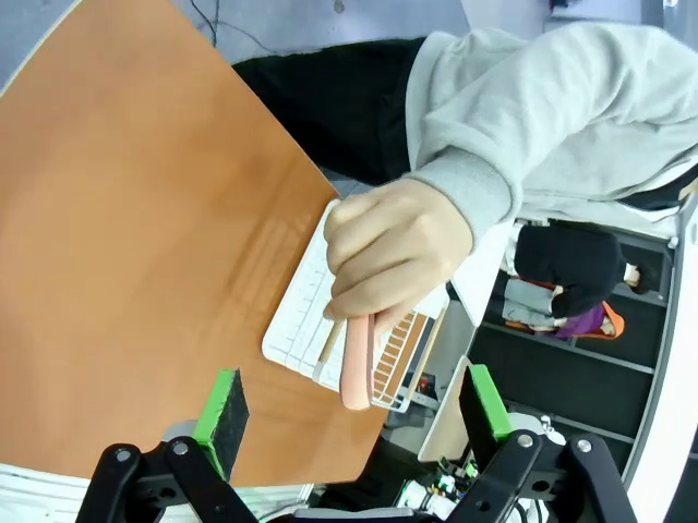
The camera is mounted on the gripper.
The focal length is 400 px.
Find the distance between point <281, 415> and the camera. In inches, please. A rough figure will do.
29 inches.
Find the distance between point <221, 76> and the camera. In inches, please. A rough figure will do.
18 inches.
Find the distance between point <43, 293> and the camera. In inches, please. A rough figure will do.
13 inches.
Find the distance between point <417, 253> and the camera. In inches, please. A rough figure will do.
11 inches.
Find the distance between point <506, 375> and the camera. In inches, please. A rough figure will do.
181 inches.
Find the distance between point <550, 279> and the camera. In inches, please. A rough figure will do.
88 inches.
